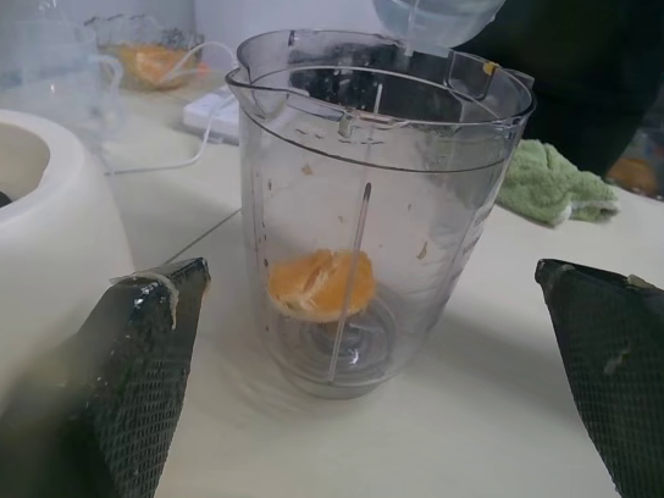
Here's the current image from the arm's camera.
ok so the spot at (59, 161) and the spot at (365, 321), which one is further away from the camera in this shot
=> The spot at (365, 321).
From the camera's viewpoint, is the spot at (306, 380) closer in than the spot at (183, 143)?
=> Yes
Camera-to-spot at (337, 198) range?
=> Estimated at 17.8 cm.
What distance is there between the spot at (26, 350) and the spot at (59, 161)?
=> Somewhere around 6.5 cm.
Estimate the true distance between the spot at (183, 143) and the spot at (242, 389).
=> Around 31.8 cm, point to point.
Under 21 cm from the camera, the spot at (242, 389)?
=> No
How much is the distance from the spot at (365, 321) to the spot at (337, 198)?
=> ~7.3 cm
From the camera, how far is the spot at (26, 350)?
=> Estimated at 14.8 cm.
